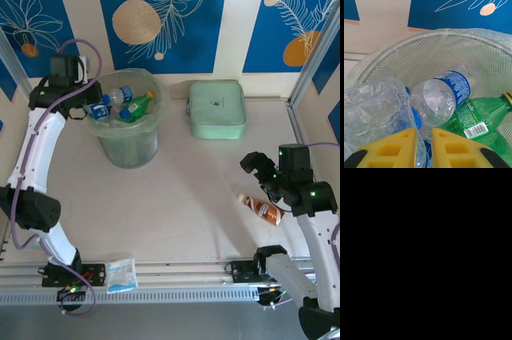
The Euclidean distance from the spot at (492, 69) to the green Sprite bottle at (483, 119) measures 7.9 cm.
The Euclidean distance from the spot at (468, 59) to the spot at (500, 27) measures 26.0 cm.
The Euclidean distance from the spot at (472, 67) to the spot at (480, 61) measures 1.7 cm.
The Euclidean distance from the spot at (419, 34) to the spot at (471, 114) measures 13.4 cm.
